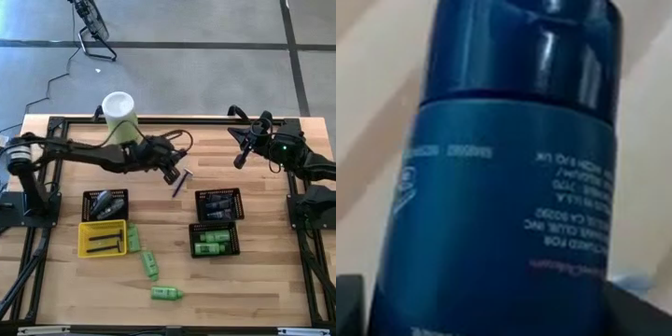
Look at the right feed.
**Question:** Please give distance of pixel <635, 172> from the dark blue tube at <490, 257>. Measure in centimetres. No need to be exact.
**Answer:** 15 cm

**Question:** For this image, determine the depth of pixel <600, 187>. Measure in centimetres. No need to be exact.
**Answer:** 10 cm

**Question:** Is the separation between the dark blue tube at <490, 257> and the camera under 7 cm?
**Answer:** no

